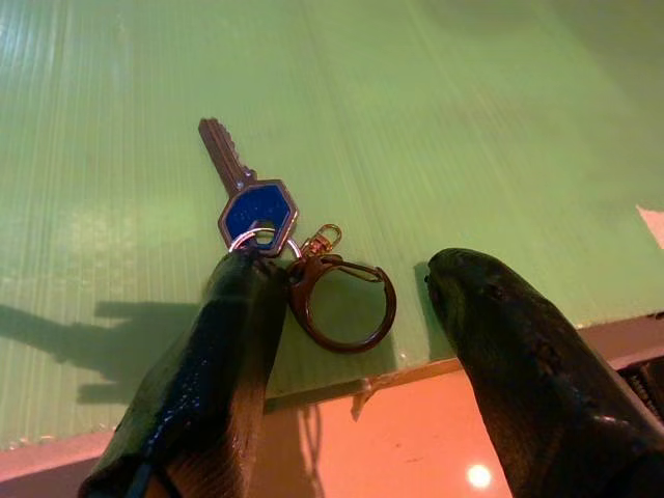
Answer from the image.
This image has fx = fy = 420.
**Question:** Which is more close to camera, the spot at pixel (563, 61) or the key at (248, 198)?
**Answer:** key at (248, 198)

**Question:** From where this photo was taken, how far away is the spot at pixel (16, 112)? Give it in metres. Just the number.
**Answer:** 0.132

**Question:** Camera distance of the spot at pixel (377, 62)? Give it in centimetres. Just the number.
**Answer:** 17.4

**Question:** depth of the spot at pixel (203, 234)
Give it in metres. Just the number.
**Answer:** 0.118

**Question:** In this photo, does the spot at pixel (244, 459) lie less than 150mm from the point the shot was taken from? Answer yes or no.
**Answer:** Yes.

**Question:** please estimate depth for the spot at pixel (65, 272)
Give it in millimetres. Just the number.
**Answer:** 106

